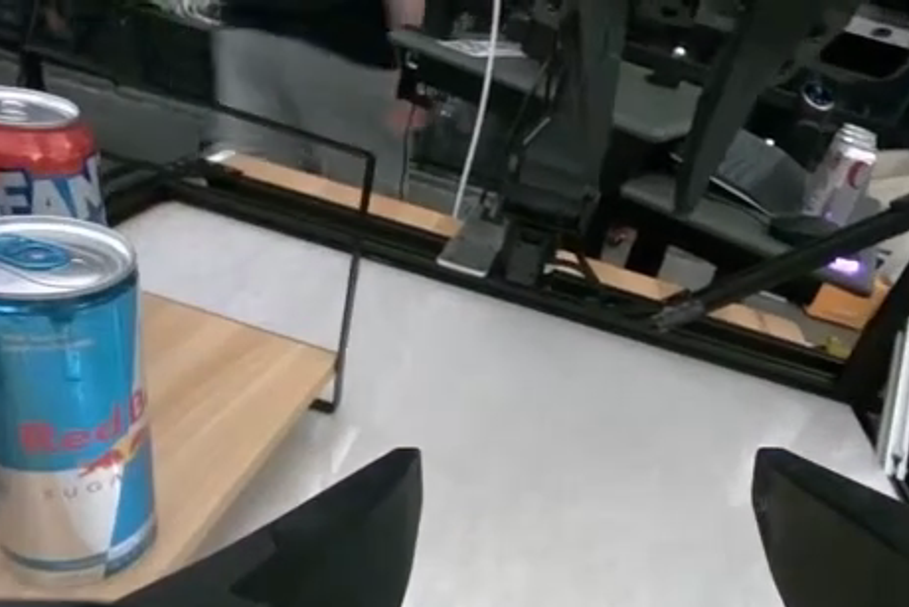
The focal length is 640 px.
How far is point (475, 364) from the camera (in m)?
0.534
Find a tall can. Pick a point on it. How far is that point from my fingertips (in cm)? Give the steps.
Where the fingertips would meet: at (584, 474), depth ≈ 11.0 cm
Tall can: at (34, 273), depth ≈ 18.8 cm
Ahead = object depth - fingertip depth = 18.8 - 11.0 = 7.8 cm
Right of the fingertips ≈ -15.6 cm
Down from the fingertips ≈ -4.5 cm
Straight-line distance = sqrt(ahead^2 + right^2 + down^2) = sqrt(7.8^2 + (-15.6)^2 + (-4.5)^2) = 18.0 cm
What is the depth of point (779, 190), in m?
1.026
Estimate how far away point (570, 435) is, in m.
0.489
